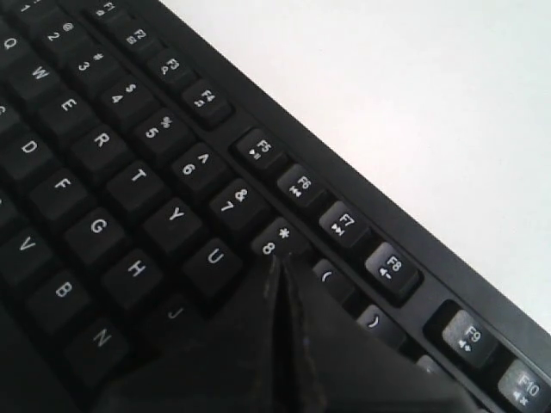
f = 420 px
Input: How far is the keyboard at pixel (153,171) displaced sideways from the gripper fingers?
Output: left by 4.1 cm
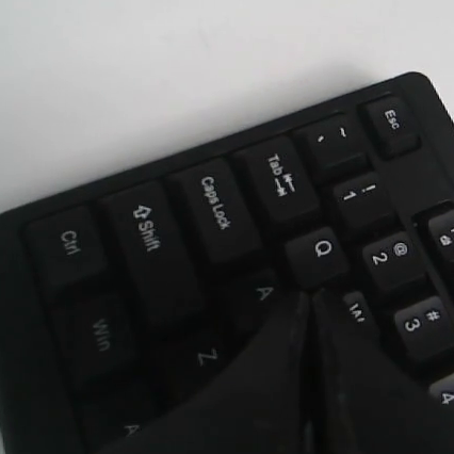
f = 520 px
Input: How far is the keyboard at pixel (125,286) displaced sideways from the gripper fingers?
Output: left by 4.6 cm
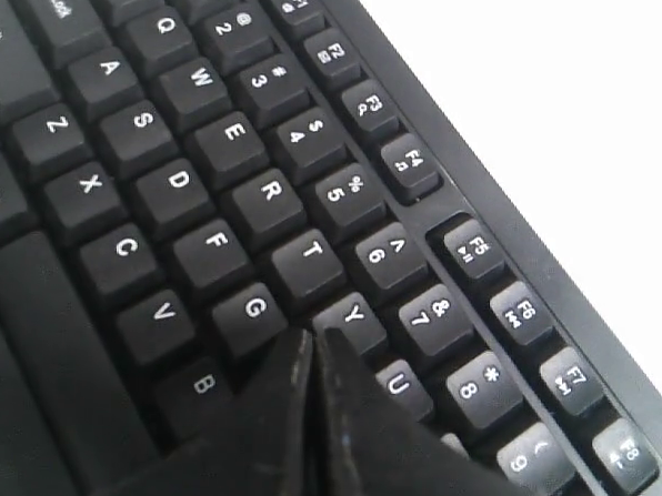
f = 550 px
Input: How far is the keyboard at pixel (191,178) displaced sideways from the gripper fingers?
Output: left by 3.0 cm
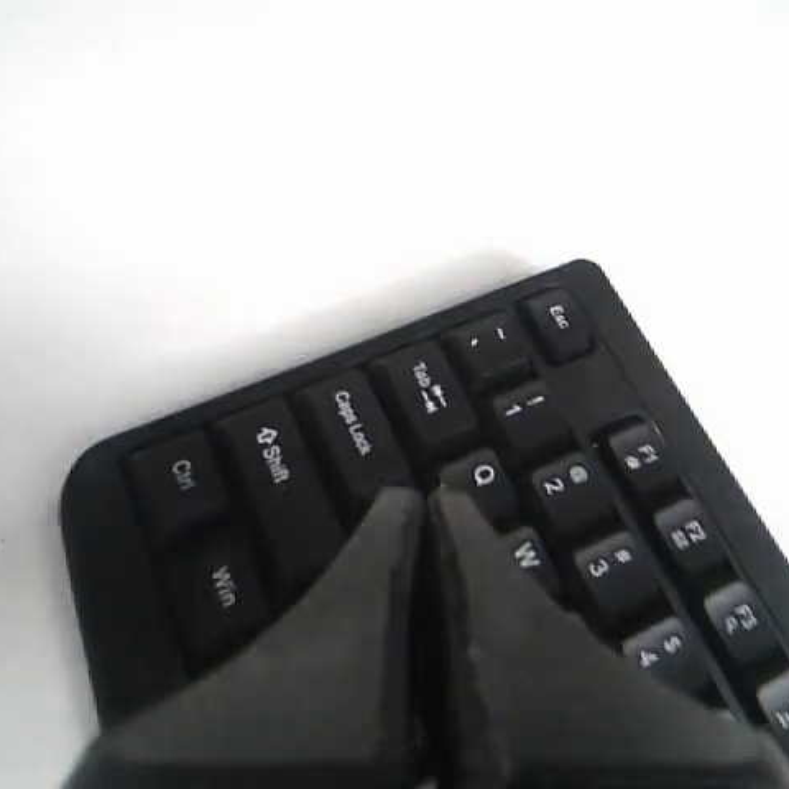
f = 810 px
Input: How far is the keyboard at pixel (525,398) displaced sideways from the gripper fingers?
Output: right by 2.5 cm
